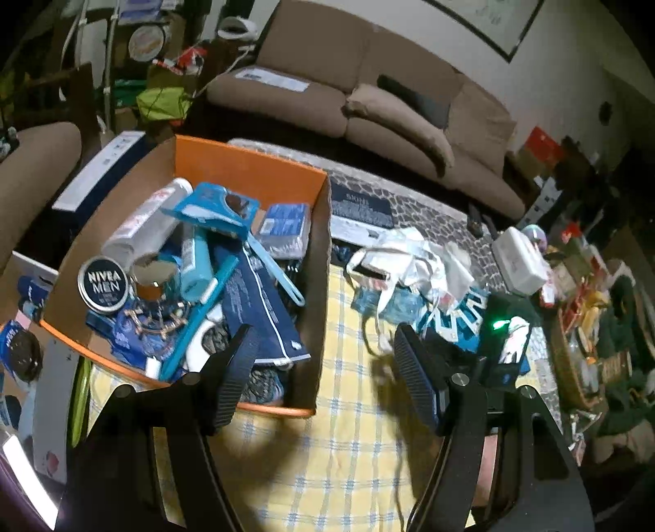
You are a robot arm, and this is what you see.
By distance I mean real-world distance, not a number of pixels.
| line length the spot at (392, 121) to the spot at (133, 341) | 106 centimeters |
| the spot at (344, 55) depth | 108 centimeters |
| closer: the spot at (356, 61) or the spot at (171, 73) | the spot at (171, 73) |
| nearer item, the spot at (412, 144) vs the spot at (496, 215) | the spot at (412, 144) |
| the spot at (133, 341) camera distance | 18 centimeters |
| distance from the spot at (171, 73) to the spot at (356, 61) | 100 centimeters |
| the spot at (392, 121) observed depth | 88 centimeters |
